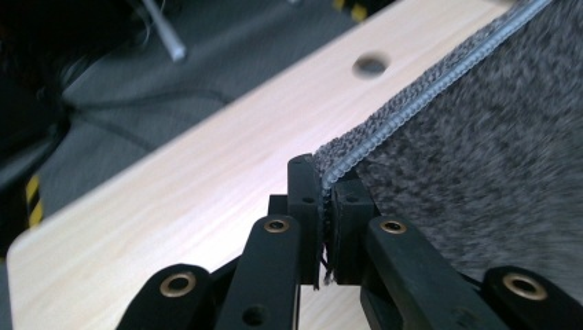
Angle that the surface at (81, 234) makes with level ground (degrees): 0
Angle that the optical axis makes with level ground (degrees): 56
